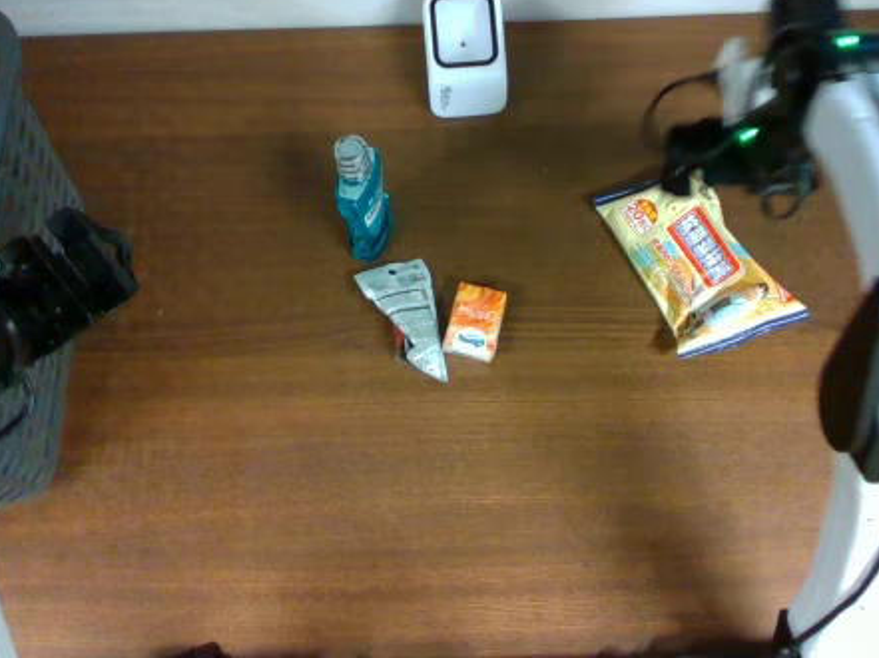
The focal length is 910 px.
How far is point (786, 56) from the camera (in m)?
0.66
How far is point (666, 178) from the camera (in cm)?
88.9
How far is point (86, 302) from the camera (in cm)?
55.3
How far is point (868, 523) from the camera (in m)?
0.59
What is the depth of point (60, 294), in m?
0.55
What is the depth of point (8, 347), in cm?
51.4
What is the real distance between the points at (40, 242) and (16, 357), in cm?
7.1
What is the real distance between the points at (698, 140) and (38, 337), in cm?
56.6
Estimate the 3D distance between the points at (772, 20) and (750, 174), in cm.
13.2
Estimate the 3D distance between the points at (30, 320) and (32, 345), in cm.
1.7
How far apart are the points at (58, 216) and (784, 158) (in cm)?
56.7
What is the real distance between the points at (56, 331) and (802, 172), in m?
0.63
